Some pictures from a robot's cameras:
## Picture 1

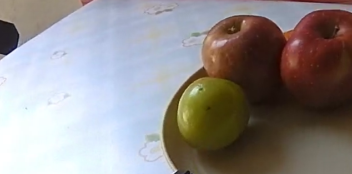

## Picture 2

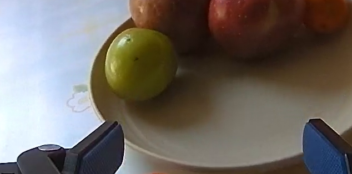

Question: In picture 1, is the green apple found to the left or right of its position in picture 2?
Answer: right

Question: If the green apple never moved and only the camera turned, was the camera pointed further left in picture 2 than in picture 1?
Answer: no

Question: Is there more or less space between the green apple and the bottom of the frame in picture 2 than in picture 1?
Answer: more

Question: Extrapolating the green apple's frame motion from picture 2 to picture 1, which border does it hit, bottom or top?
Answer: bottom

